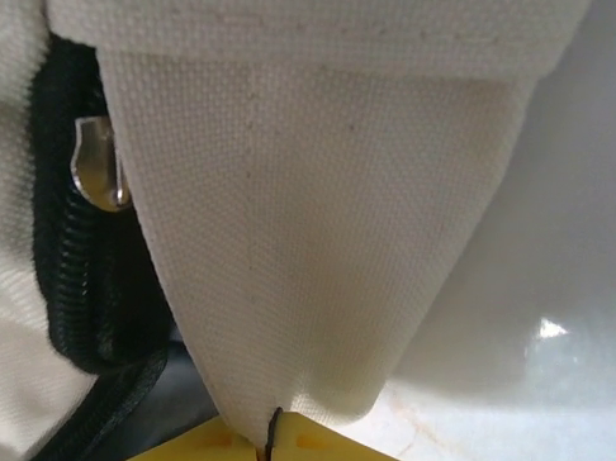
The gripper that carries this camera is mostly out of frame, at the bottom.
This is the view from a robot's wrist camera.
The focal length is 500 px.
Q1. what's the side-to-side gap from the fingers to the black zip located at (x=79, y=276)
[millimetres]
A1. Around 30 millimetres to the left.

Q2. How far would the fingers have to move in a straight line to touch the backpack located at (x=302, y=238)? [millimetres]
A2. Approximately 43 millimetres.

